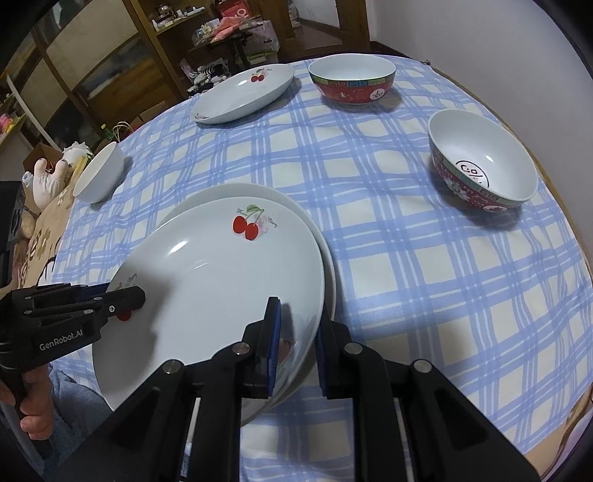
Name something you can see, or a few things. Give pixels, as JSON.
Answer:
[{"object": "white bowl", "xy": [100, 172]}]

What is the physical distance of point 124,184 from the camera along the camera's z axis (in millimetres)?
308

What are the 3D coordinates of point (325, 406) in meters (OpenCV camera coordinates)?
(0.019, 0.106, 0.123)

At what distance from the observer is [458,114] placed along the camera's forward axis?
0.15 m

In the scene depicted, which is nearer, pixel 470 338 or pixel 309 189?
pixel 470 338

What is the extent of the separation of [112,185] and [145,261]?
26.7cm

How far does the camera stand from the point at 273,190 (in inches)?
6.60

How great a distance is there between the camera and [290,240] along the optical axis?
0.15 m

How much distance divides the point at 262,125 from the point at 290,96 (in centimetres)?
8.3

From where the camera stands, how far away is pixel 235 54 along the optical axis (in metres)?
1.13

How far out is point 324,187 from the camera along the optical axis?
191mm

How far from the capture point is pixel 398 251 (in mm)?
152

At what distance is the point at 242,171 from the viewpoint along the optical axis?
0.22 meters

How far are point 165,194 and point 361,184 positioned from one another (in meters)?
0.23

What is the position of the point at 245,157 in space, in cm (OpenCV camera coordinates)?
(-5.4, -9.5, 22.8)

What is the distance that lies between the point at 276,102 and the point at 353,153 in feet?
0.56

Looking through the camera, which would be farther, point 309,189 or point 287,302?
point 309,189

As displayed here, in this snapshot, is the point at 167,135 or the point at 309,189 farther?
the point at 167,135
